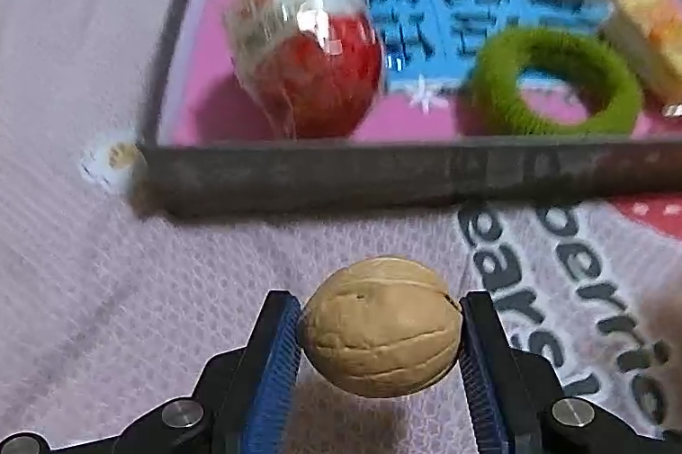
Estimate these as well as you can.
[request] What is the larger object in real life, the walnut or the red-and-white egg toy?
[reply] the red-and-white egg toy
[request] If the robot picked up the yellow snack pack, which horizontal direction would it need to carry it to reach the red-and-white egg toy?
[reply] left
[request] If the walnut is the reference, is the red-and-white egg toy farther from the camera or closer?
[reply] farther
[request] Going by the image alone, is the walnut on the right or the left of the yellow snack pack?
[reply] left
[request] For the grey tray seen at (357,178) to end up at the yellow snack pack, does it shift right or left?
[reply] right
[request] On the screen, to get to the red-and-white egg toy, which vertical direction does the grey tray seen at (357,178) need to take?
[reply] up
